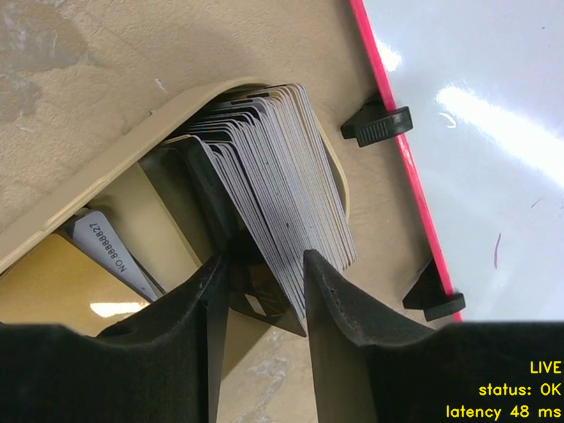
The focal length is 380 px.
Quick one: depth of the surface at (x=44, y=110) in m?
It's roughly 0.143 m from the lens.

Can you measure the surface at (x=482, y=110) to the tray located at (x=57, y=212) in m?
About 0.222 m, straight-line.

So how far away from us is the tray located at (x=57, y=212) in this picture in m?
0.116 m, roughly.

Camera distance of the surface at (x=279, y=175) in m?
0.139 m or so.

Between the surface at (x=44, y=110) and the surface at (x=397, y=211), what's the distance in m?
~0.228 m

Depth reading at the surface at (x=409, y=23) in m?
That's 0.202 m.

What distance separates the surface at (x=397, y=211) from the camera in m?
Roughly 0.284 m.

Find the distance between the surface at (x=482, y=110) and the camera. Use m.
The surface at (x=482, y=110) sits about 0.223 m away.

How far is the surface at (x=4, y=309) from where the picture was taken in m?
About 0.129 m from the camera.

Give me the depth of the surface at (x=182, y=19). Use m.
0.167 m.

